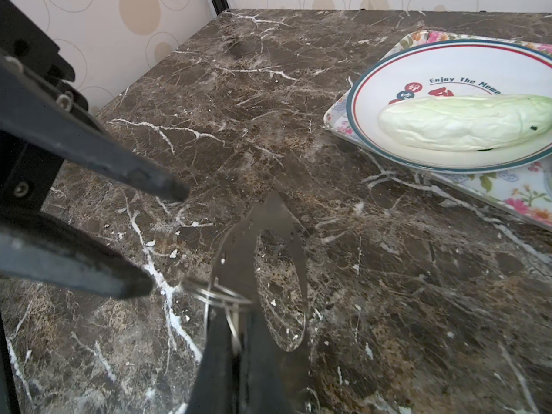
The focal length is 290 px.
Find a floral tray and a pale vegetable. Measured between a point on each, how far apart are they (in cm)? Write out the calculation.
Floral tray: pixel (513, 190), depth ≈ 24.8 cm
Pale vegetable: pixel (470, 123), depth ≈ 25.1 cm
Gap in the image plane ≈ 6.4 cm
Depth gap = 25.1 - 24.8 = 0.3 cm
Total distance = sqrt(gap in the image plane^2 + depth gap^2) = sqrt(6.4^2 + 0.3^2) = 6.4 cm
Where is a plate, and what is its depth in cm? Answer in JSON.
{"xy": [470, 66], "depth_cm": 33.8}
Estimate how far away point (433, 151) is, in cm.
27.1
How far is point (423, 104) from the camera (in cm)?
27.5
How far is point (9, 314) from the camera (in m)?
0.360
